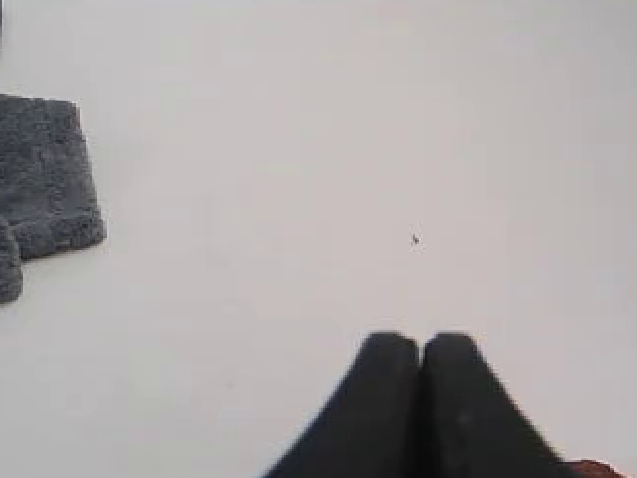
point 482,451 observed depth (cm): 9
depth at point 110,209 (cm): 47
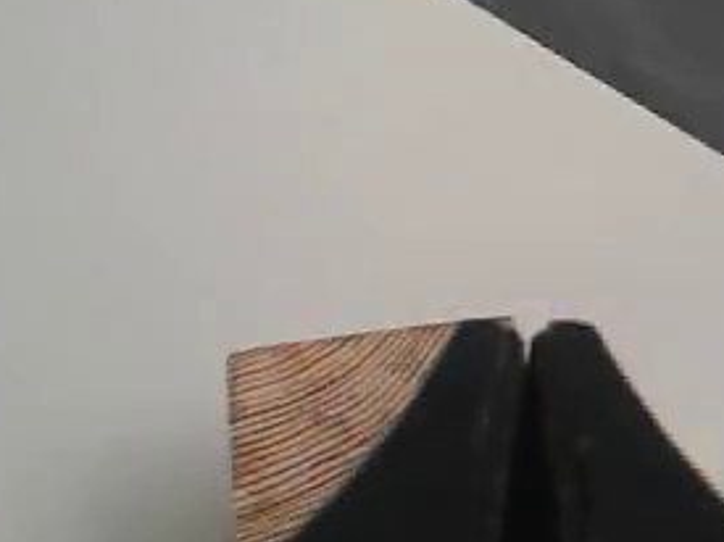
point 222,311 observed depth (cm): 49
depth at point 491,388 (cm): 10
